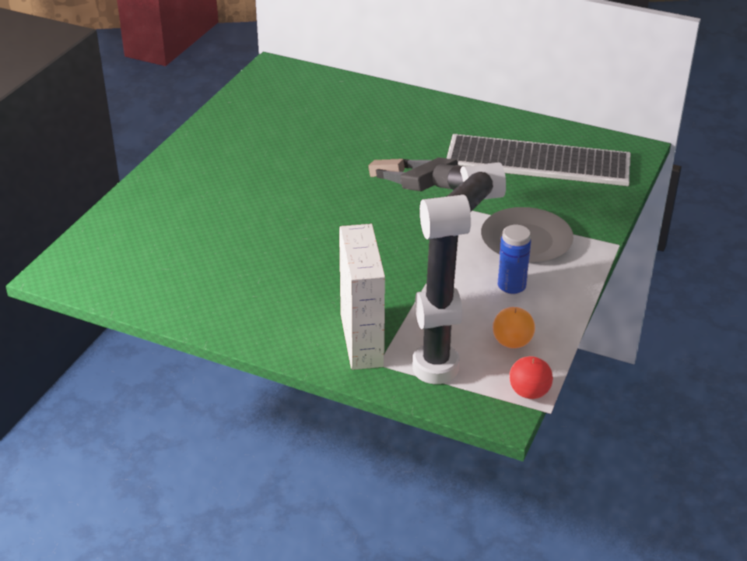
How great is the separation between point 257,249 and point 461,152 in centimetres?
59.8

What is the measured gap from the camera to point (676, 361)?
3468mm

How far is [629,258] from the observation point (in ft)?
10.665

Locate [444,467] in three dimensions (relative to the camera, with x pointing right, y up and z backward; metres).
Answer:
(0.185, -0.487, -3.144)

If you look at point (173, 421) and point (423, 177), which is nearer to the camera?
point (423, 177)

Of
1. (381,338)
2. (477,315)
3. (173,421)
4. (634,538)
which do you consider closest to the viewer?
(381,338)

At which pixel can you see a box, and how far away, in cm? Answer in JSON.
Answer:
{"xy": [362, 296], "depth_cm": 223.9}

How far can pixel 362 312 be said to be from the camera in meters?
2.262

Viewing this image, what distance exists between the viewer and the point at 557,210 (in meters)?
2.770

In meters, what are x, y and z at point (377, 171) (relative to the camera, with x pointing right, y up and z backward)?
(0.007, 0.229, -2.535)

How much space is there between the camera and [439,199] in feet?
6.858

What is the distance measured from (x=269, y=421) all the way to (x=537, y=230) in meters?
0.993

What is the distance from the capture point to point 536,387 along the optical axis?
7.358 feet

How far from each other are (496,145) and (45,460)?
1421mm

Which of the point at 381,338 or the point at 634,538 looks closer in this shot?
the point at 381,338

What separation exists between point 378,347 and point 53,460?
123.6 cm

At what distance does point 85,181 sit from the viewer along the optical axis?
10.690 ft

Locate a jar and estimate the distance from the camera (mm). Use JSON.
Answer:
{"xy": [514, 259], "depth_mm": 2470}

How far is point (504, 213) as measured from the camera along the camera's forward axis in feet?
8.966
